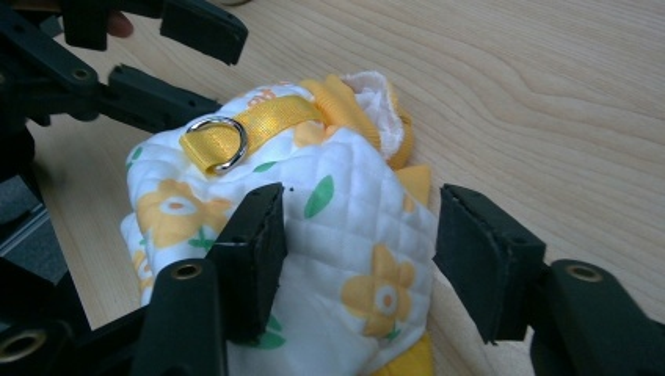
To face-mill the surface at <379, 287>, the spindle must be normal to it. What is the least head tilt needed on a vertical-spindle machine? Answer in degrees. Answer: 49°
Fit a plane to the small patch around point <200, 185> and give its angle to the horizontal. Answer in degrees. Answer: 16°
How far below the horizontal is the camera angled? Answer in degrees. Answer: 57°
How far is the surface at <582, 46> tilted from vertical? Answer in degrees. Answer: 90°
